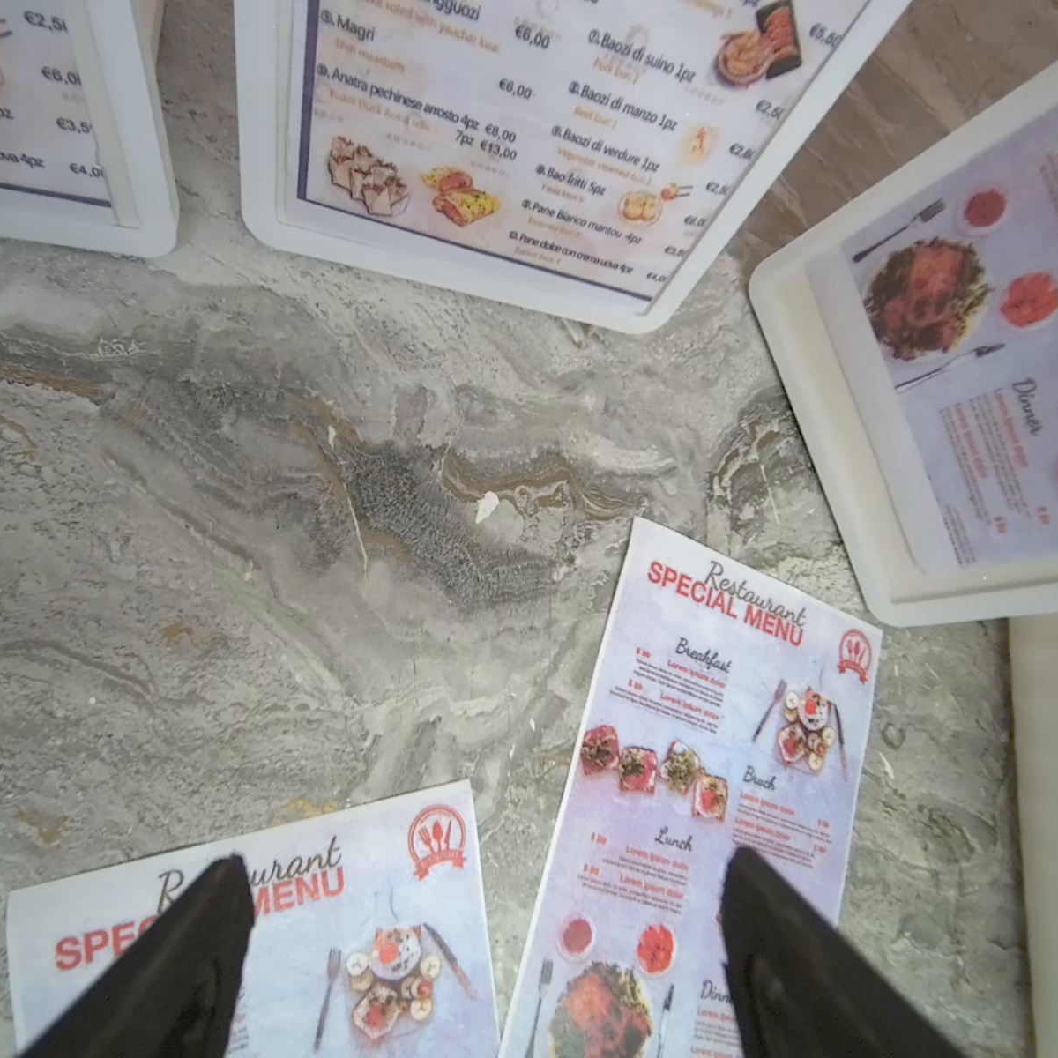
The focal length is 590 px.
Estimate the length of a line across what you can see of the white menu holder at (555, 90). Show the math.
Real size ≈ 17.0 cm
Edges: (242, 166), (784, 166)
Size in the image = 784 - 242 = 542 px
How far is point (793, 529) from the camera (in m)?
0.268
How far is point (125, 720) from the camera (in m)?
0.182
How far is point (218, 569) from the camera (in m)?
0.195
